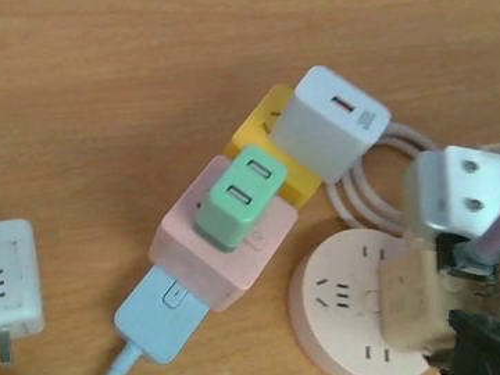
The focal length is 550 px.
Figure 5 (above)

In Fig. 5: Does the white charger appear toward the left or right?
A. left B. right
B
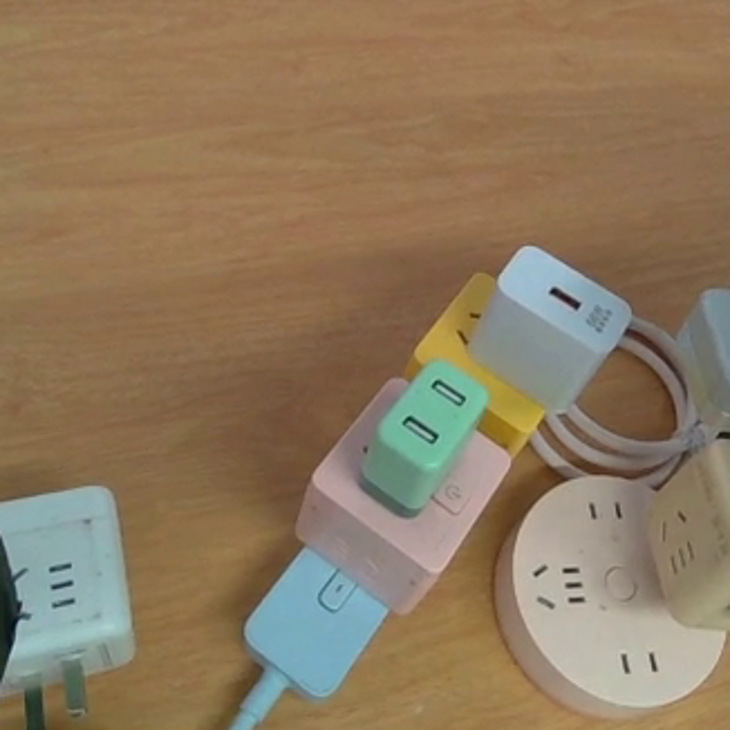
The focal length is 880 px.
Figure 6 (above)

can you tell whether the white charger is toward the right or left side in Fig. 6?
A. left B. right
A
